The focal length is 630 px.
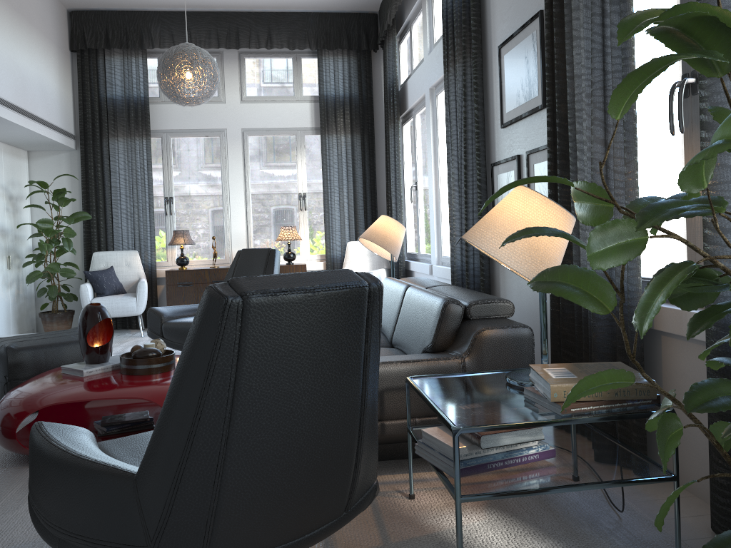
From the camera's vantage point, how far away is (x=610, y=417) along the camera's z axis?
158 cm

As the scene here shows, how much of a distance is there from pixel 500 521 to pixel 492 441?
0.46 metres

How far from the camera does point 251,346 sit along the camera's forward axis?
1.15 m

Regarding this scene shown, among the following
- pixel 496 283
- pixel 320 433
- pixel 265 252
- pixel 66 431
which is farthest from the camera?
pixel 265 252

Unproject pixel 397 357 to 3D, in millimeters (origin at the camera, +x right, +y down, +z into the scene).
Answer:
(123, 411, 2396)

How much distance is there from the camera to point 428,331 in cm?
256

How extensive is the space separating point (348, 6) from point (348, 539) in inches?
233

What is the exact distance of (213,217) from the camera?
22.4 ft

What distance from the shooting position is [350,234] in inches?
271

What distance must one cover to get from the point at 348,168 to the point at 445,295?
421cm

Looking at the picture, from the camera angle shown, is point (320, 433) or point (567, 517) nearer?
point (320, 433)

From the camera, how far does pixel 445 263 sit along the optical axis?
516 cm

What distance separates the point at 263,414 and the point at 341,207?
5.69 m

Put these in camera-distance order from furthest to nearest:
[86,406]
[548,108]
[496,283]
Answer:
1. [496,283]
2. [86,406]
3. [548,108]

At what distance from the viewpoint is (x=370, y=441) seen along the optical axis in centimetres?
142

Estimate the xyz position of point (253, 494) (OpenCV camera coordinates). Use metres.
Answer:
(-0.22, 0.49, 1.25)

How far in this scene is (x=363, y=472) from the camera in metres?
1.44

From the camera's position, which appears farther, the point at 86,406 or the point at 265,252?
the point at 265,252

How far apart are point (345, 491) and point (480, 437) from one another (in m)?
0.40

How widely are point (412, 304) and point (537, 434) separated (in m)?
1.33

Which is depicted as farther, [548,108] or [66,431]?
[548,108]

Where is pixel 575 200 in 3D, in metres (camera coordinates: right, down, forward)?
(0.40, -0.09, 1.22)

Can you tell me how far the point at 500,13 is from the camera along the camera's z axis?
358 centimetres
